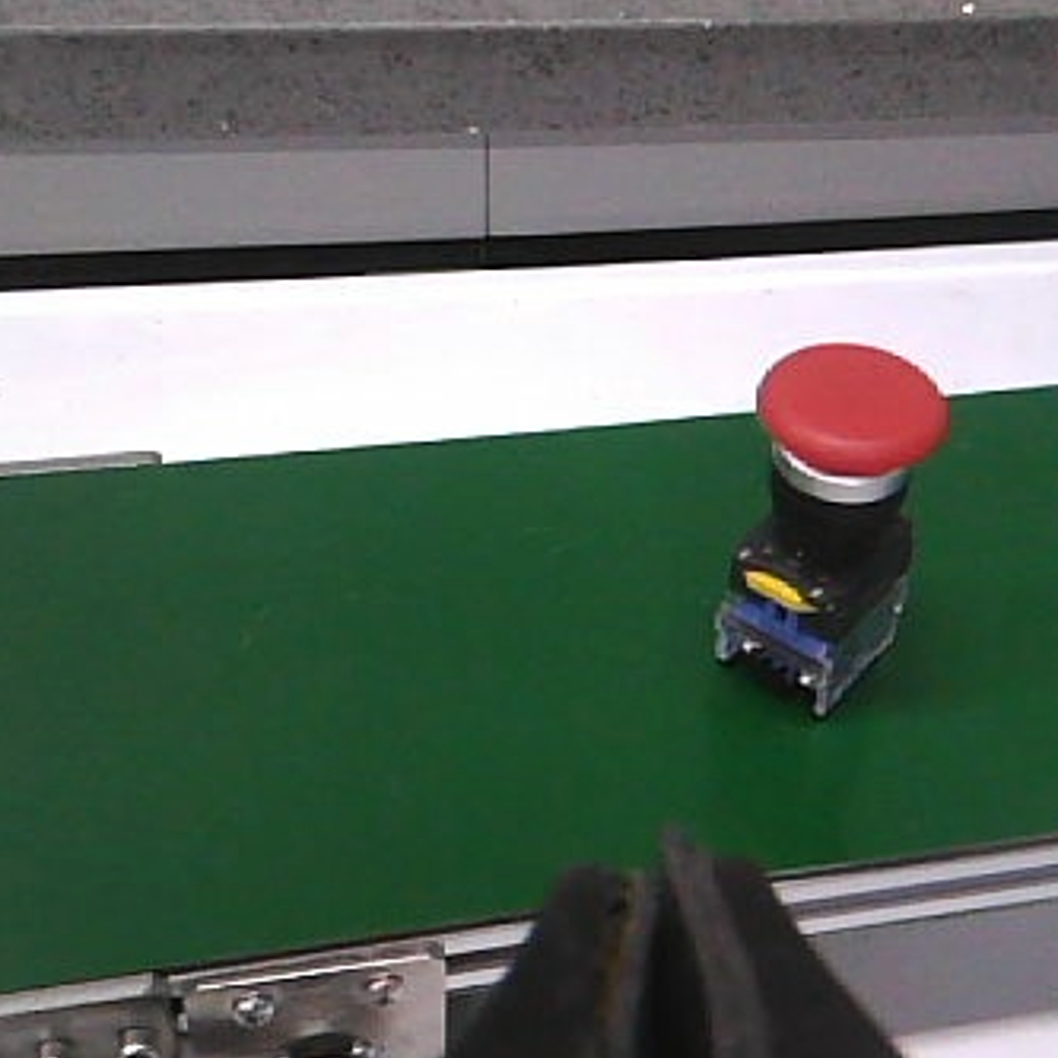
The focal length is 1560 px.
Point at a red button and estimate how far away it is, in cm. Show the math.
Pixel: (853, 411)
Opposite edges: (757, 409), (948, 409)
Apparent size = 948 − 757 = 191 px
Physical size ≈ 3.7 cm
Distance = focal length × physical size ÷ apparent size = 1560 × 3.7 ÷ 191 = 30.2 cm
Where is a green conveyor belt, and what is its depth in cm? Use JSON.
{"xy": [189, 713], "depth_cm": 34.0}
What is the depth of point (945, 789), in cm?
33.9
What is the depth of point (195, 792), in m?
0.325
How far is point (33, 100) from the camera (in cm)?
51.5
